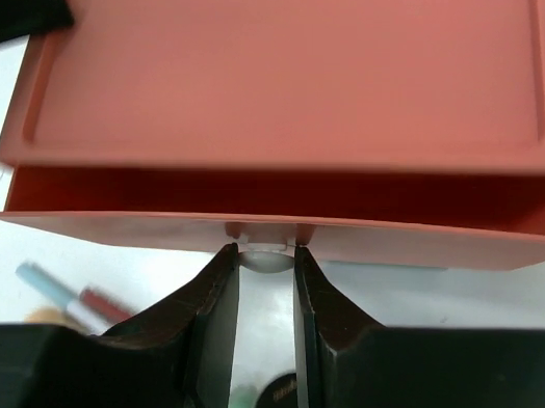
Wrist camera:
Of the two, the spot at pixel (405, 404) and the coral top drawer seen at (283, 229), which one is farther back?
The coral top drawer seen at (283, 229)
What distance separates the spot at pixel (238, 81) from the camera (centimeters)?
12.6 centimeters
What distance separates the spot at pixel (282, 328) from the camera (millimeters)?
318 millimeters
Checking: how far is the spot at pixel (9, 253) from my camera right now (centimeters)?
39.5 centimeters
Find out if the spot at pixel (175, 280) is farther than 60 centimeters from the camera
No
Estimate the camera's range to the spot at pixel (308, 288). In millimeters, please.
101 millimeters
